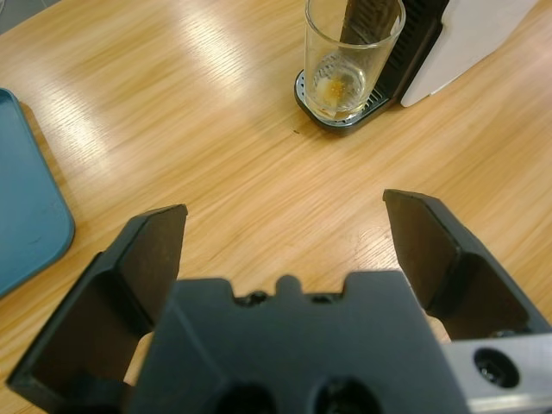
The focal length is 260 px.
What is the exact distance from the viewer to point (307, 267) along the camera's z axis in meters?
0.245

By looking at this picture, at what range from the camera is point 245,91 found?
29.7cm

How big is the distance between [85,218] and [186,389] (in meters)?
0.284

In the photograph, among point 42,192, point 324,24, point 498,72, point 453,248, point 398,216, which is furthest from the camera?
point 498,72

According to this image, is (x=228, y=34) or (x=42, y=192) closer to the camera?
(x=42, y=192)

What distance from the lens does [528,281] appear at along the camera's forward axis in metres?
0.240

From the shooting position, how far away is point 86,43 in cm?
31.5

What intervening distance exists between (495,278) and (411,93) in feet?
0.835

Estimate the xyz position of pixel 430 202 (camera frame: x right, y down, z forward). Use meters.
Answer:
(0.053, -0.008, 0.091)

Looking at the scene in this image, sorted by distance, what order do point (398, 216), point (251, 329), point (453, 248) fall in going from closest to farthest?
point (251, 329) < point (453, 248) < point (398, 216)

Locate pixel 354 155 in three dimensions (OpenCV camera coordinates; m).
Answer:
(0.079, -0.073, 0.276)

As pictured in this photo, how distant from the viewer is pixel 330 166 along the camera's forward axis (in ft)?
0.893

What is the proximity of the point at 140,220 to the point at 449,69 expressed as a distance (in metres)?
0.324

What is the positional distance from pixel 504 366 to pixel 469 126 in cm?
32.2

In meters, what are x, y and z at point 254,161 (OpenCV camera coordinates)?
(-0.029, -0.066, 0.274)

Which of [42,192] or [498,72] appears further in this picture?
[498,72]

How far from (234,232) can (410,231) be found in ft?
0.602

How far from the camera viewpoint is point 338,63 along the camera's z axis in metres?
0.193

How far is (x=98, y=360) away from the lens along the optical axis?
68 millimetres

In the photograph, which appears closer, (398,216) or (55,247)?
(398,216)

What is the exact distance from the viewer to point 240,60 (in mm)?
308

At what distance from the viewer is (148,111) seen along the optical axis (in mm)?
290

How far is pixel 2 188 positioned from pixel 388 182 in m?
0.408
